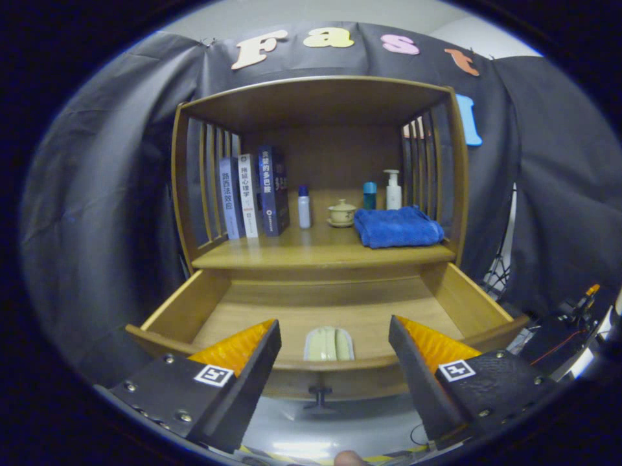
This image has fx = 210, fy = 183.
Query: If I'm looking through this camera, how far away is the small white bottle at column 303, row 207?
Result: Roughly 595 mm.
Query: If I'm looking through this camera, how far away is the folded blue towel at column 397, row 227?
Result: That's 393 mm.
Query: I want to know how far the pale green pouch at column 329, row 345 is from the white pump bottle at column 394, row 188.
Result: Best guess: 495 mm.
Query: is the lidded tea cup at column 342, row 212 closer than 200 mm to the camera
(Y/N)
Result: N
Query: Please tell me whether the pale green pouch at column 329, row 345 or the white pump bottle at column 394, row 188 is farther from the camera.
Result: Farther: the white pump bottle
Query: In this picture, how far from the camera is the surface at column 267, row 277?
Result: The depth is 513 mm.
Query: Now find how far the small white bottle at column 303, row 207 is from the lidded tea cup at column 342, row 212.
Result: Looks like 110 mm.
